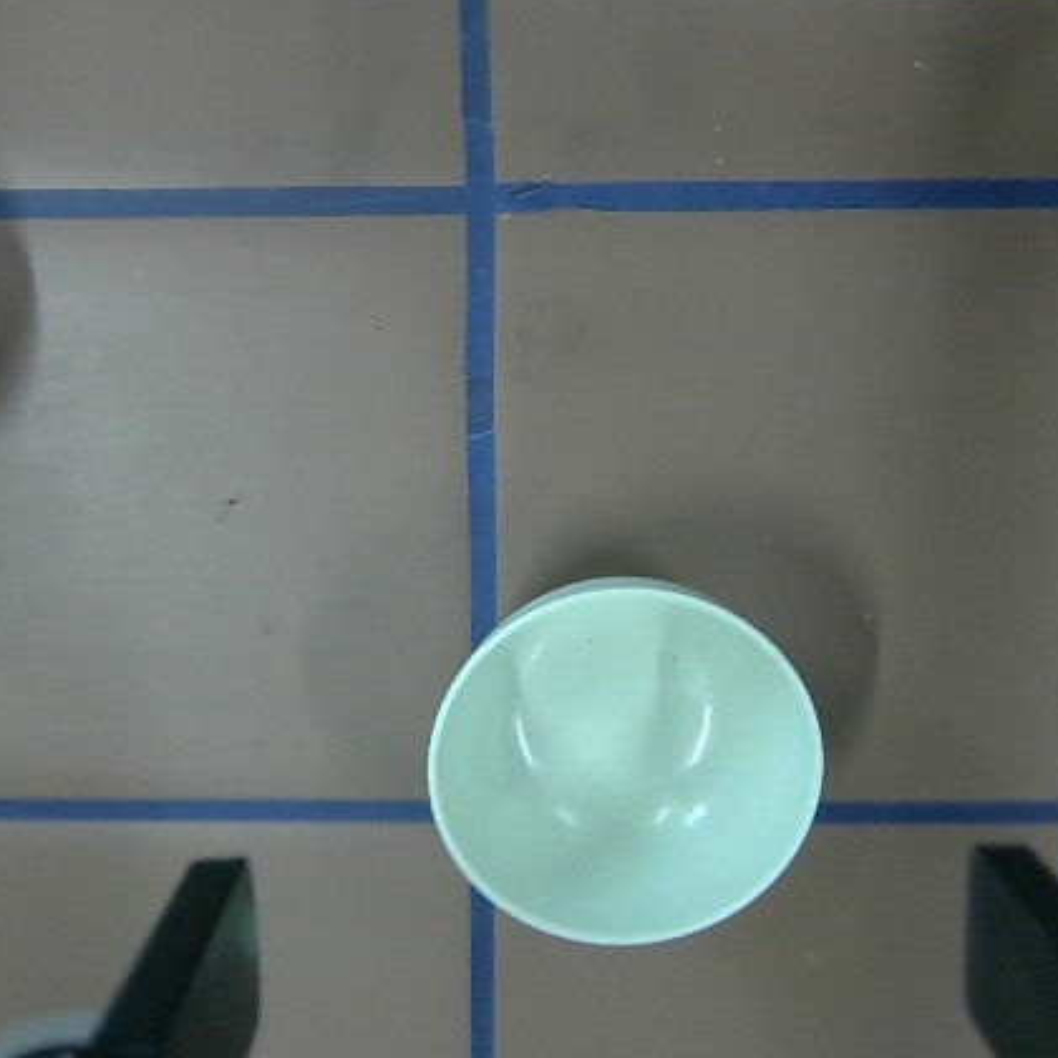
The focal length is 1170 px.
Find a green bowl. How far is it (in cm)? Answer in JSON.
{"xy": [625, 754], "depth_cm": 45.4}
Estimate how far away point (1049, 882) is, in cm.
13.1
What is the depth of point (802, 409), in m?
0.421
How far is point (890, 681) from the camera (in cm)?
44.8
